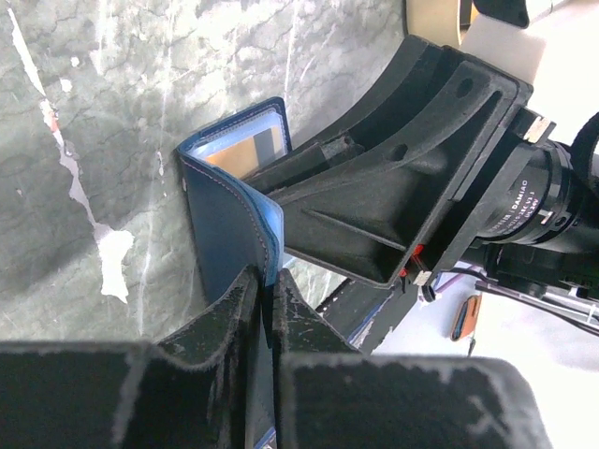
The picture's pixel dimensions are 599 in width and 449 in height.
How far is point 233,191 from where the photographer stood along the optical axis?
150 millimetres

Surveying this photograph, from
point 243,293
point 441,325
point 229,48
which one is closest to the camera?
point 243,293

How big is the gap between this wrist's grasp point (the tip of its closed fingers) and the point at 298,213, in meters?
0.037

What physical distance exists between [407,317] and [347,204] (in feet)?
1.168

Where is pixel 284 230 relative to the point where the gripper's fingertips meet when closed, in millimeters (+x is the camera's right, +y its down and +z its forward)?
(5, -16, 31)

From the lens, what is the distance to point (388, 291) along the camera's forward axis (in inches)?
16.57

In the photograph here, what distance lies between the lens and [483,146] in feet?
0.516

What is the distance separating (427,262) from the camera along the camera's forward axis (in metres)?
0.189

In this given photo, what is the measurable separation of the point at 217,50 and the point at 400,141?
9.4 centimetres

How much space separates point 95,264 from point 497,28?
19.8 cm

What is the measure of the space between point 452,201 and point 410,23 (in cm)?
19.7

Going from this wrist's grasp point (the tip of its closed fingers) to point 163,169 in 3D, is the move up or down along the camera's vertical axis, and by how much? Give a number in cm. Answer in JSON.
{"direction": "up", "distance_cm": 4.3}

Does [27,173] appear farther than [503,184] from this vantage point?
No

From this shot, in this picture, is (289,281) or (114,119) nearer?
(289,281)

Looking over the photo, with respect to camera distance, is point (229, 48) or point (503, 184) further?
point (229, 48)

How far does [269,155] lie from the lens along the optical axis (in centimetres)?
22.6

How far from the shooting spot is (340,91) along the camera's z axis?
270 mm

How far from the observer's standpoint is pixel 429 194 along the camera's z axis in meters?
0.171

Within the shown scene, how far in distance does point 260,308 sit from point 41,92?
0.102 metres

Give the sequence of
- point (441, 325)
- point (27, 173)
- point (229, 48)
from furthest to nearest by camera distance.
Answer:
point (441, 325), point (229, 48), point (27, 173)

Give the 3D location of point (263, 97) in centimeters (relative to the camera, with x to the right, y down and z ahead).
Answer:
(-1.9, -6.7, 21.5)

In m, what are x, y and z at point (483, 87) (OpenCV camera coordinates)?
(0.066, -0.049, 0.146)

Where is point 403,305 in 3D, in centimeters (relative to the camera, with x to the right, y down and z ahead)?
(12.0, 9.3, 46.8)

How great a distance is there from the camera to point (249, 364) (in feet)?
0.295

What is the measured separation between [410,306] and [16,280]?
0.426 m

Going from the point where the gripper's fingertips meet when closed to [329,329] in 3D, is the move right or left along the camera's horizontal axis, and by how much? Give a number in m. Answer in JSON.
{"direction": "right", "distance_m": 0.018}

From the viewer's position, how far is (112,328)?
0.575ft
